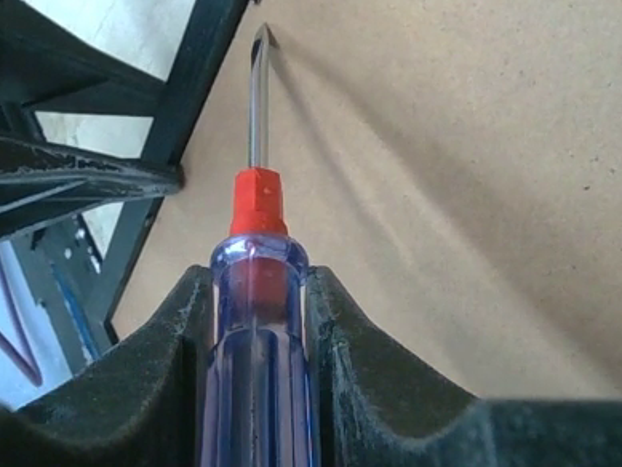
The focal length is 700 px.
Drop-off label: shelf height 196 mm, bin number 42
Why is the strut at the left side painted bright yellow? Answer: The strut at the left isn't yellow; it is black.
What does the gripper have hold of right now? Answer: It is holding a screwdriver with a see-through blue handle and a red collar.
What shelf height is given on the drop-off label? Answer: 196 mm
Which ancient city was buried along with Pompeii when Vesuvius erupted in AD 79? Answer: Herculaneum
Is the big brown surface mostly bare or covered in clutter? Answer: The brown surface is mostly bare.
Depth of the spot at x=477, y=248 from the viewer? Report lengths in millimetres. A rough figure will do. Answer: 163mm
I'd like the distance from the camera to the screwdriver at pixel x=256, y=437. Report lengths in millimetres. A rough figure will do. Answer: 108mm
